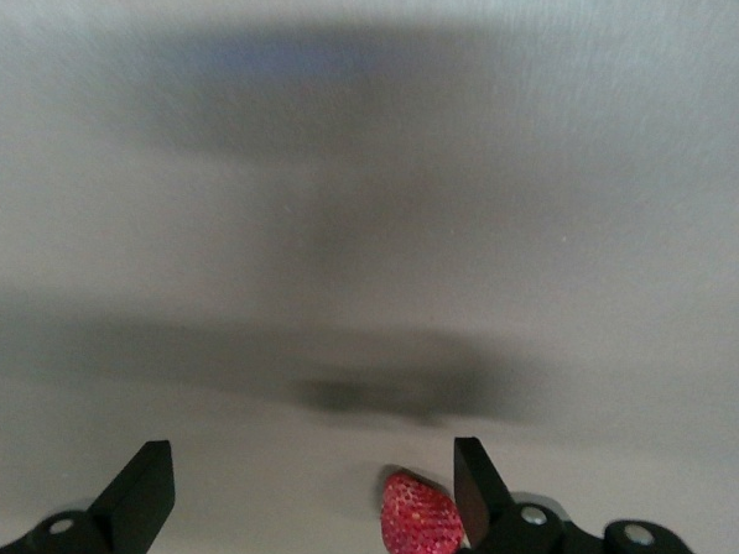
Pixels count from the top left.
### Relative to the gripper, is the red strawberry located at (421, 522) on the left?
nope

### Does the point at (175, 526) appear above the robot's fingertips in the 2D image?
nope

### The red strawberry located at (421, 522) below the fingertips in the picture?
yep

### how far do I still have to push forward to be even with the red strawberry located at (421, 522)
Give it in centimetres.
roughly 1.4 centimetres

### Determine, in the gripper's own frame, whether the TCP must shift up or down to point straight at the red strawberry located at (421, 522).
down

